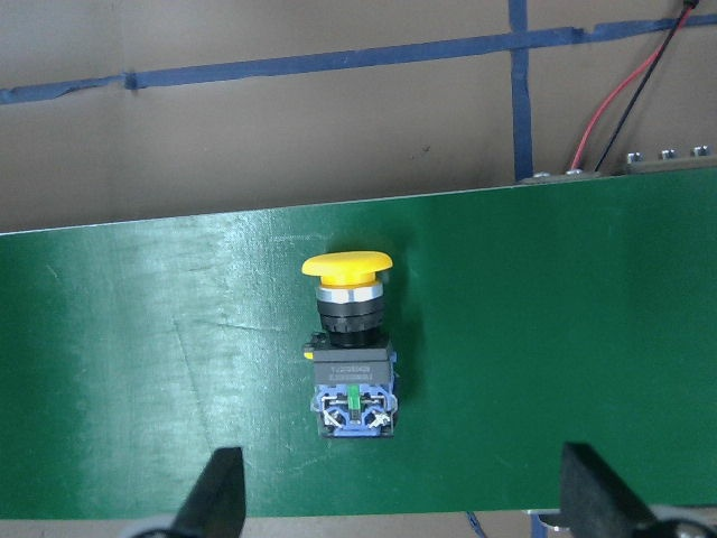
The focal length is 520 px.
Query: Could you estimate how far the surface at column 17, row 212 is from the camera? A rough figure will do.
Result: 34 cm.
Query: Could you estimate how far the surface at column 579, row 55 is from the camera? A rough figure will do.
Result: 29 cm.
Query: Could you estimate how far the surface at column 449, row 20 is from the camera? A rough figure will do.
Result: 30 cm.
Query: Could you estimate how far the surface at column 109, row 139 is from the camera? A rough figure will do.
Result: 33 cm.
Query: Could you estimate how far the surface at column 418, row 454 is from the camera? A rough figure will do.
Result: 25 cm.
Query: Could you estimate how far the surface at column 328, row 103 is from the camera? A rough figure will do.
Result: 31 cm.
